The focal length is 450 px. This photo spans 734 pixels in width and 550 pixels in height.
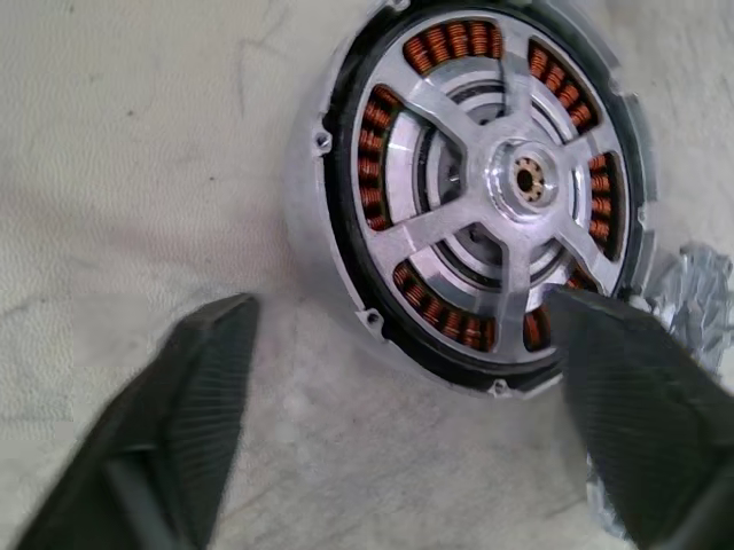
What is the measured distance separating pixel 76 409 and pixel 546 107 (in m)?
0.130

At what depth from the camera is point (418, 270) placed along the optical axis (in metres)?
0.102

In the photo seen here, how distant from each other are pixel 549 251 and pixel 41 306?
0.118 m

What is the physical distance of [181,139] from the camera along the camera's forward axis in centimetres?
9.7

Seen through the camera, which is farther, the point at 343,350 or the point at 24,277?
the point at 343,350

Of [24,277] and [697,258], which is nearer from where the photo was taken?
[24,277]

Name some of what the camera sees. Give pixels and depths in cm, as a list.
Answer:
- motor housing [471,196]: 10.3 cm

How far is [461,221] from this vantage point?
0.102 meters

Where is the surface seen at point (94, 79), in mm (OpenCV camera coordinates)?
(-54, -40, 91)

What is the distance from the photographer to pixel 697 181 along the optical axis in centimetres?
17.3

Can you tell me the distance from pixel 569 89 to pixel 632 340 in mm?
82

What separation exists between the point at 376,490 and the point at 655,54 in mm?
181

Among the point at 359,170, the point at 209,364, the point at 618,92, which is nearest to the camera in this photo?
the point at 209,364

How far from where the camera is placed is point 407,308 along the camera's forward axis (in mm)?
100

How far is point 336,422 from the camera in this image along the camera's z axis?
112 mm

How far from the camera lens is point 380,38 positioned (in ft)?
0.321

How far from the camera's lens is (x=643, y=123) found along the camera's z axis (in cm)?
13.2

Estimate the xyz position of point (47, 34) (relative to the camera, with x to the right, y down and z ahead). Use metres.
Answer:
(-0.062, -0.048, 0.088)
